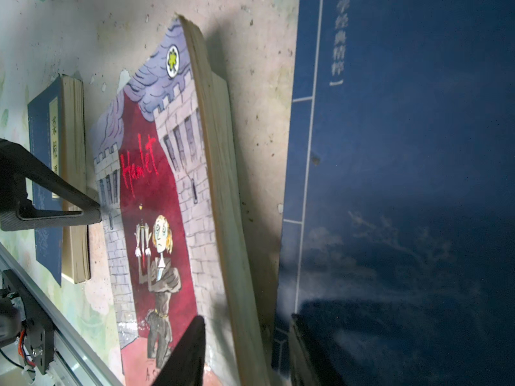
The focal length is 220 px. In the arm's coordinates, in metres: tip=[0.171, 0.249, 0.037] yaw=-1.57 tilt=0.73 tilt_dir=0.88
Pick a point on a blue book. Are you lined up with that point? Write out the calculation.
Blue book: pixel (412, 266)
Spot straight below the gripper: (241, 326)
Offset right in the image ≈ 0.060 m
Offset up in the image ≈ 0.031 m
Image right, in the arm's axes = (cos(yaw), sin(yaw)) = (cos(-1.57), sin(-1.57)) = (0.001, -1.000)
Image up, in the arm's axes = (-sin(yaw), cos(yaw)) = (1.000, 0.001)
Move = offset right × image right + offset up × image up = 0.060 × (0.001, -1.000) + 0.031 × (1.000, 0.001) = (0.031, -0.060) m
New position = tip + move = (0.171, 0.249) + (0.031, -0.060) = (0.202, 0.189) m
Distance to move = √(0.031² + (-0.060)²) = 0.068 m
Lined up (within 0.02 m)? 0.068 ≥ 0.02, so no
